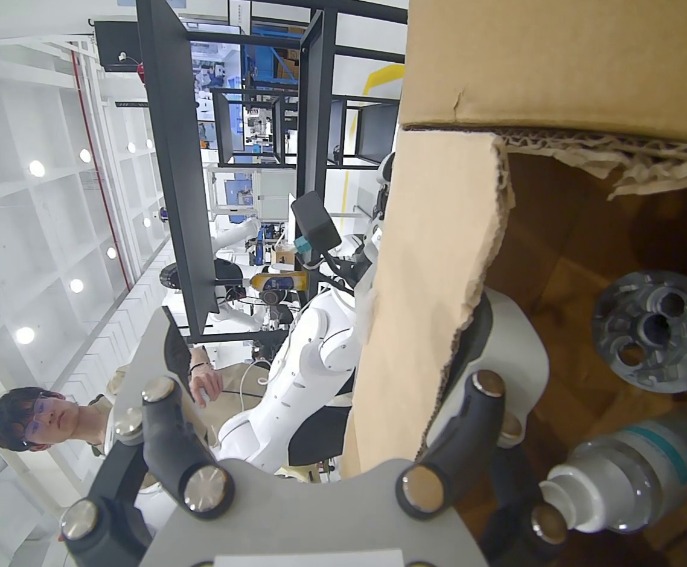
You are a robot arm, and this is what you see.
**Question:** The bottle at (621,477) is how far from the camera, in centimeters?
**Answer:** 11.7 cm

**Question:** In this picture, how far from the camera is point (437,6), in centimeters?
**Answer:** 12.2 cm

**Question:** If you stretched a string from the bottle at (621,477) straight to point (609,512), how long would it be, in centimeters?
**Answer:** 1.5 cm

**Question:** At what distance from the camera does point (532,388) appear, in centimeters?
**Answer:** 7.9 cm

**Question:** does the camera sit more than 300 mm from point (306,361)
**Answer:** yes

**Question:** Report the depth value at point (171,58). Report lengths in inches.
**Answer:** 21.8 in

